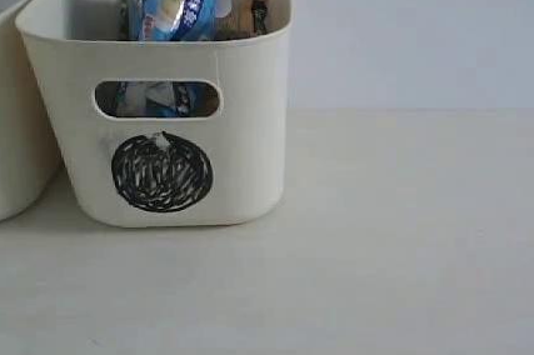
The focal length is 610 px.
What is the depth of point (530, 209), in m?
0.509
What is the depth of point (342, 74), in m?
0.638
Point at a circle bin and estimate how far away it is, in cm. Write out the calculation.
Position in the image: (163, 175)
Edge pixels: (48, 107), (285, 107)
Size in pixels = 285 - 48 = 237 px
Actual size ≈ 15.6 cm
Depth = focal length · actual size / size in pixels = 610 · 15.6 / 237 = 40.2 cm
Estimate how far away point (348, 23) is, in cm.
60.8
